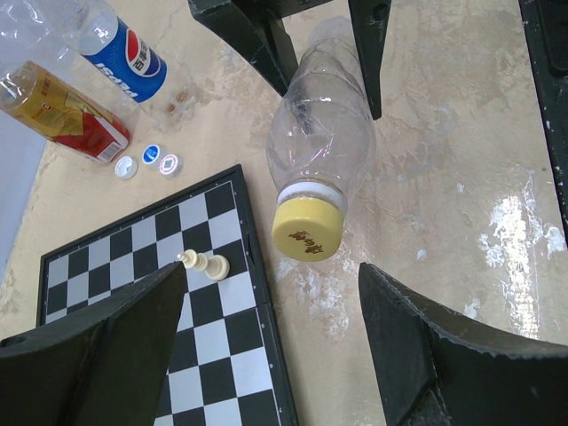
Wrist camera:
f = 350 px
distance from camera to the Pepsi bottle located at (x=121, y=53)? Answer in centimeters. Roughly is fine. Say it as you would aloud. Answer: thirty-six centimetres
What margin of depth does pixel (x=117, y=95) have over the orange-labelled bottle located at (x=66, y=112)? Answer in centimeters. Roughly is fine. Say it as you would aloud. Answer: thirteen centimetres
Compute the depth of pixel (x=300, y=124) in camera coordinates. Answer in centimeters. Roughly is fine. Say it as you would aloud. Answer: sixteen centimetres
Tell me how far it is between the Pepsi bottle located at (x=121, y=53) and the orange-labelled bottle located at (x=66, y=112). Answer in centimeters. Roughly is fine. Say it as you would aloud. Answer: twelve centimetres
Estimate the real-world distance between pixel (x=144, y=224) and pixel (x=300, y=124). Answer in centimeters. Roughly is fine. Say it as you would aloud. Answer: thirty-one centimetres
